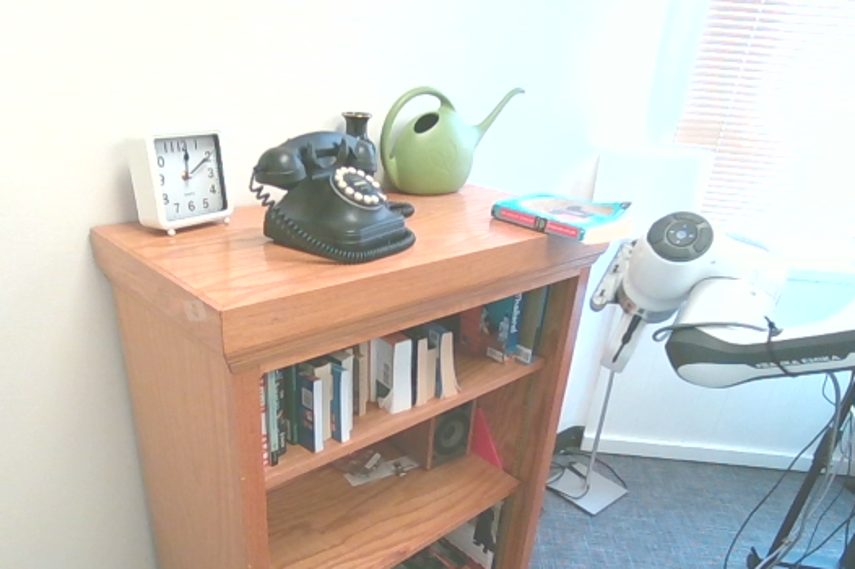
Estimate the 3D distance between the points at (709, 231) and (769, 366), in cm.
16.6
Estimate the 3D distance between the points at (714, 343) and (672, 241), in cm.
12.7
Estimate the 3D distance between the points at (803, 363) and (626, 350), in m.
0.25
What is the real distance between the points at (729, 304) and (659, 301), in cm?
9.5
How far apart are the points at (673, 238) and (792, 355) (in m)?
0.18
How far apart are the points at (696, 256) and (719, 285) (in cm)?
5.5
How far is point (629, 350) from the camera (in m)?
0.90
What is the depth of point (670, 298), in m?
0.81
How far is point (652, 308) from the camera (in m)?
0.84
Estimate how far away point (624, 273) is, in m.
0.86
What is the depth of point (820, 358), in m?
0.65
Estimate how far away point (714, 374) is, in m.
0.75
